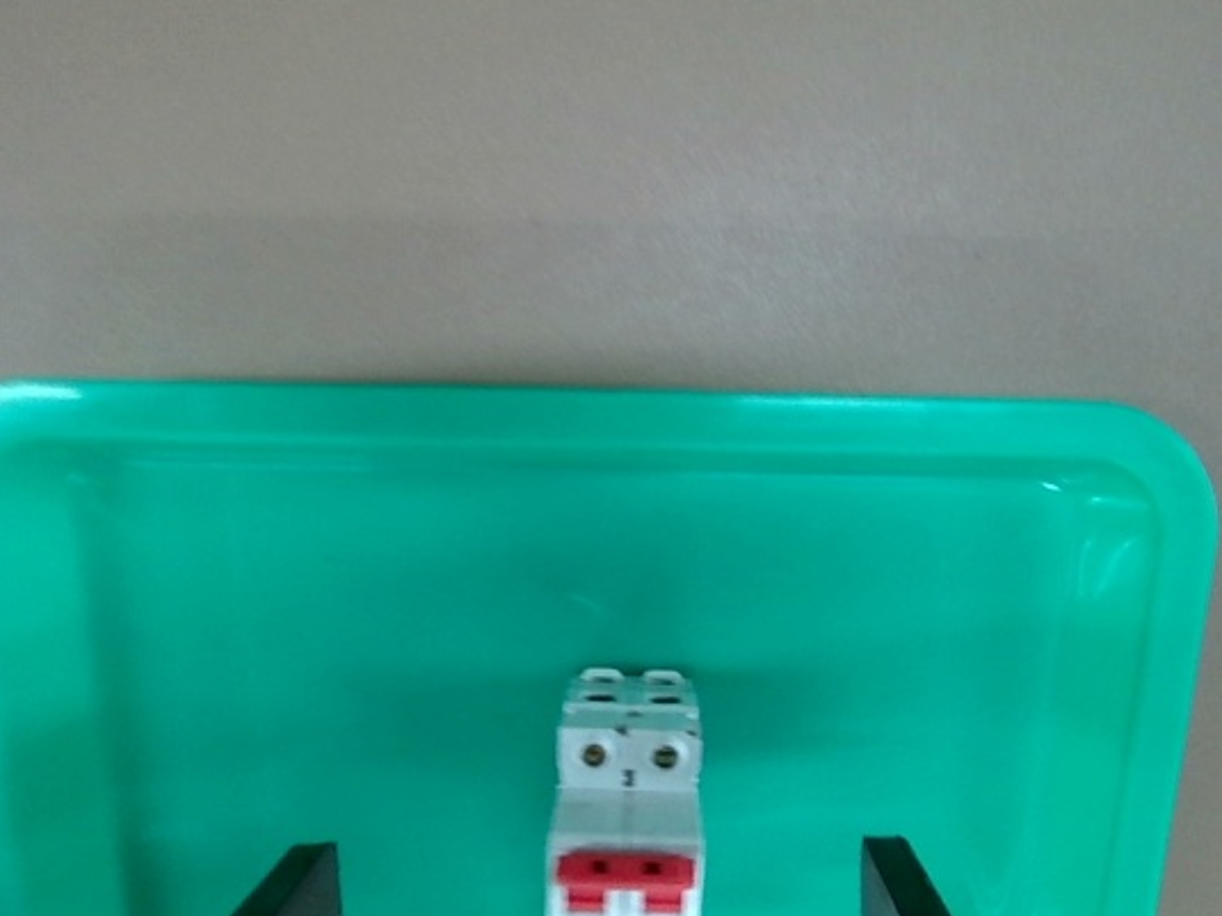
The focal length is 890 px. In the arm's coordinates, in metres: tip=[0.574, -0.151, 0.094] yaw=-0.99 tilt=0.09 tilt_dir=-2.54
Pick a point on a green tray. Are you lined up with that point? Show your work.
Green tray: at (85, 576)
Where the gripper would land: (614, 705)
Error right in the image ≈ -0.151 m
Error up in the image ≈ 0.030 m
Image right, in the arm's axes = (cos(yaw), sin(yaw)) = (cos(-0.99), sin(-0.99)) = (0.549, -0.836)
Image up, in the arm's axes = (-sin(yaw), cos(yaw)) = (0.836, 0.549)
Move = error right * image right + error up * image up = -0.151 * (0.549, -0.836) + 0.030 * (0.836, 0.549) = (-0.058, 0.143) m
New position = tip + move = (0.574, -0.151) + (-0.058, 0.143) = (0.516, -0.008) m
Length of the move = sqrt((-0.058)^2 + 0.143^2) = 0.154 m
Lined up (within 0.02 m)? 0.154 >= 0.02, so no
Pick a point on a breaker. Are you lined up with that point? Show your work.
Breaker: at (633, 871)
Where the gripper would land: (614, 705)
Error right in the image ≈ 0.005 m
Error up in the image ≈ -0.025 m
Image right, in the arm's axes = (cos(yaw), sin(yaw)) = (cos(-0.99), sin(-0.99)) = (0.549, -0.836)
Image up, in the arm's axes = (-sin(yaw), cos(yaw)) = (0.836, 0.549)
Move = error right * image right + error up * image up = 0.005 * (0.549, -0.836) + (-0.025) * (0.836, 0.549) = (-0.018, -0.018) m
New position = tip + move = (0.574, -0.151) + (-0.018, -0.018) = (0.556, -0.169) m
Length of the move = sqrt((-0.018)^2 + (-0.018)^2) = 0.025 m
Lined up (within 0.02 m)? 0.025 >= 0.02, so no
